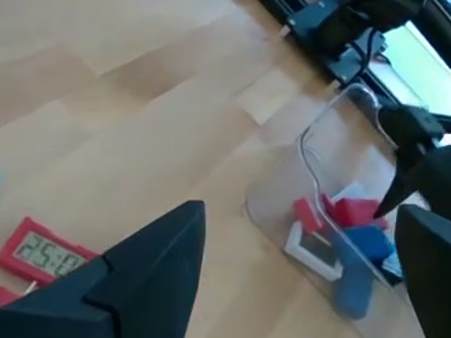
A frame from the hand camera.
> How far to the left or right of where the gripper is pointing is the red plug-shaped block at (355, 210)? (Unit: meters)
right: 0.094 meters
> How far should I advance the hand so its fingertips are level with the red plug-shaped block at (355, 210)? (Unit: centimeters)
roughly 32.8 centimeters
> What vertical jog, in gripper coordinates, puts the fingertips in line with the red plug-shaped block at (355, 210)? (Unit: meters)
down: 0.174 meters
